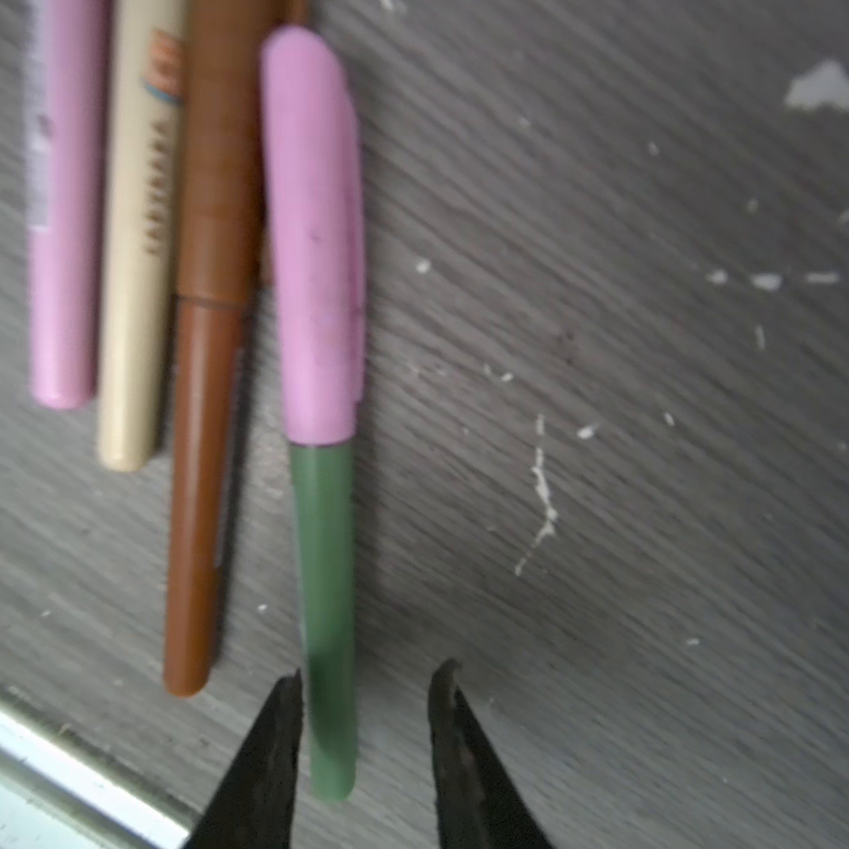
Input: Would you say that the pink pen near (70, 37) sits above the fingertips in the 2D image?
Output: Yes.
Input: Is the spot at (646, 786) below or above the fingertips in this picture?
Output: In the picture, the spot at (646, 786) is below the fingertips.
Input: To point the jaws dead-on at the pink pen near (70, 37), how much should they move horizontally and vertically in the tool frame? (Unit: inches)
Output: Move 2 inches to the left and 4 inches up.
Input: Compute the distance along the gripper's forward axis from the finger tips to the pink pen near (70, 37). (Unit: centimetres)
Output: 3 centimetres more.
